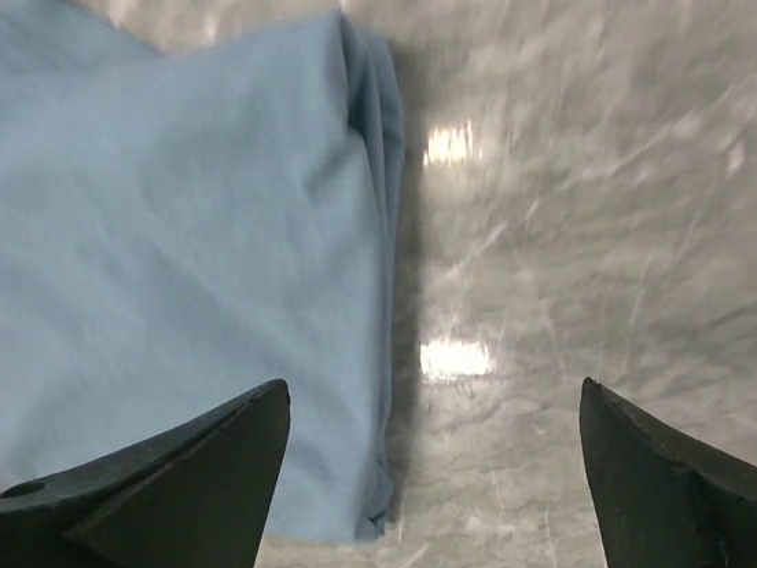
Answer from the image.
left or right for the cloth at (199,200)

Left

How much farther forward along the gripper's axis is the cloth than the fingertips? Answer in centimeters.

8.3 centimeters

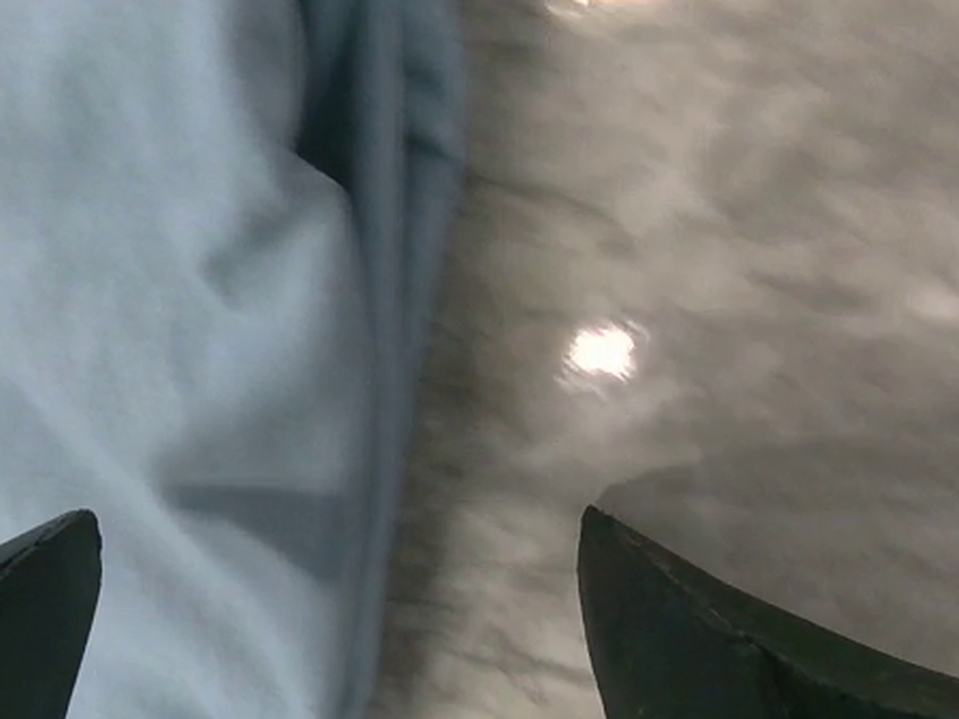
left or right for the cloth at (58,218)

Left

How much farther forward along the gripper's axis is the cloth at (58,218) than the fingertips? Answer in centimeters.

3.1 centimeters

